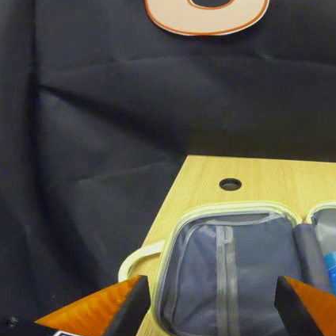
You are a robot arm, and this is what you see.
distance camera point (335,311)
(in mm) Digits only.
79
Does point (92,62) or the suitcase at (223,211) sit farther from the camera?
point (92,62)
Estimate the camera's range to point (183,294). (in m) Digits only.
0.299
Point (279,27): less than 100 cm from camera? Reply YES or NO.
YES.
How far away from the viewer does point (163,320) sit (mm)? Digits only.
252
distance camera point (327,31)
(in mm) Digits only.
372
